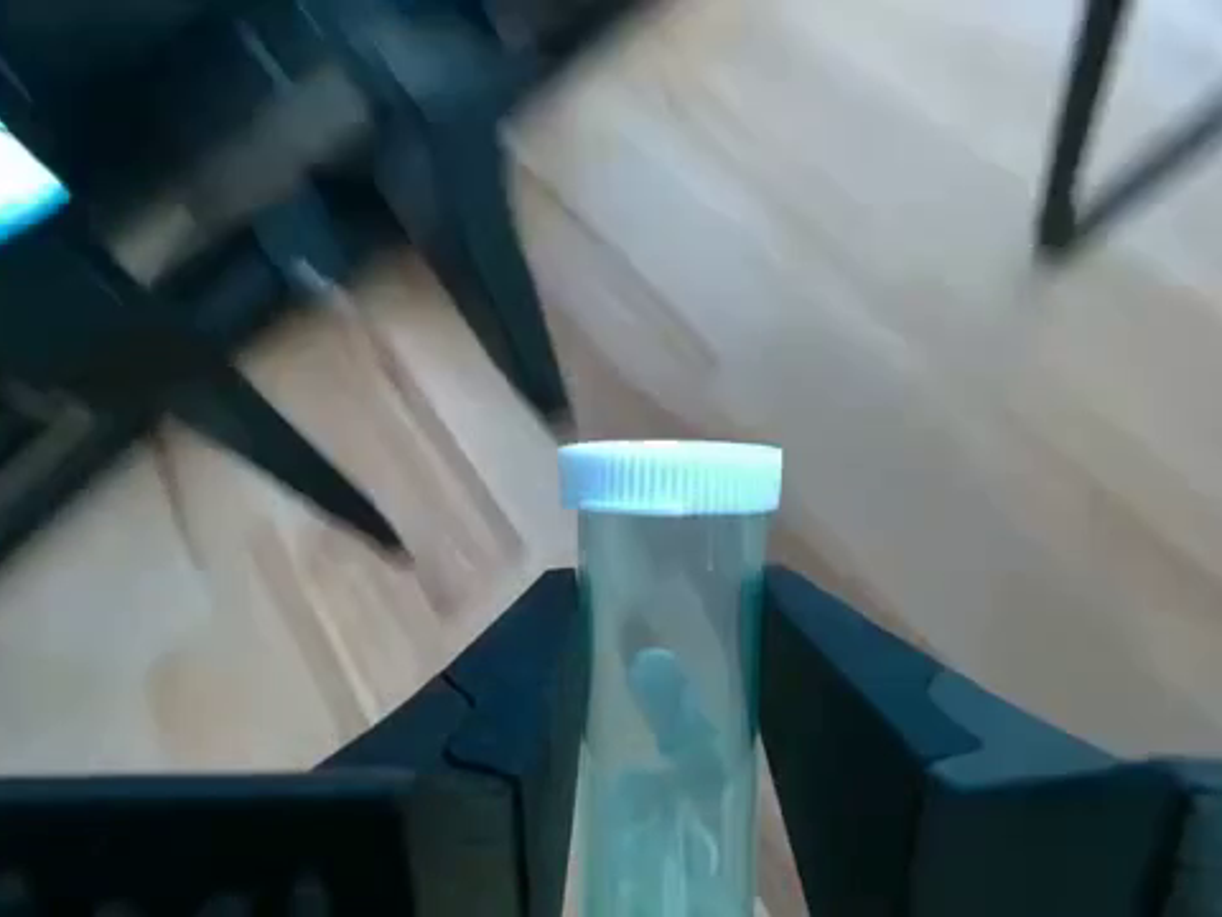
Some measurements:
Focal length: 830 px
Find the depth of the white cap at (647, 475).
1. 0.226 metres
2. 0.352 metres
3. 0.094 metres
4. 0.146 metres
3.
